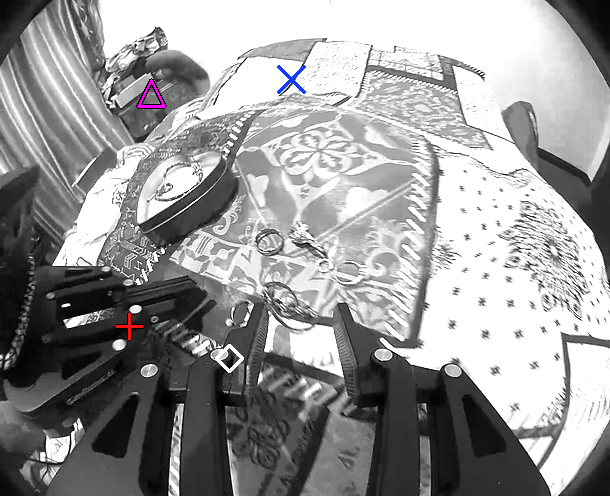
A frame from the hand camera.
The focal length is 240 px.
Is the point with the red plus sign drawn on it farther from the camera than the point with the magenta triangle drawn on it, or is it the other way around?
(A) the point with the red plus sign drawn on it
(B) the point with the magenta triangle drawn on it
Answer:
(B) the point with the magenta triangle drawn on it
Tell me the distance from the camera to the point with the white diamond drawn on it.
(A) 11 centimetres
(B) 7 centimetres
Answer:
(B) 7 centimetres
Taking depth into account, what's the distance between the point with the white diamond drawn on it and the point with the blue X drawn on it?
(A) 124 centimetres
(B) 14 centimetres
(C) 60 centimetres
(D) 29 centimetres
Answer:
(C) 60 centimetres
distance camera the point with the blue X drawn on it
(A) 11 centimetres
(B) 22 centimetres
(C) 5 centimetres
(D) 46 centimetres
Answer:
(D) 46 centimetres
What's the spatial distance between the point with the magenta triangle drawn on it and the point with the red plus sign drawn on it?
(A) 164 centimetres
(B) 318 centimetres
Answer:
(A) 164 centimetres
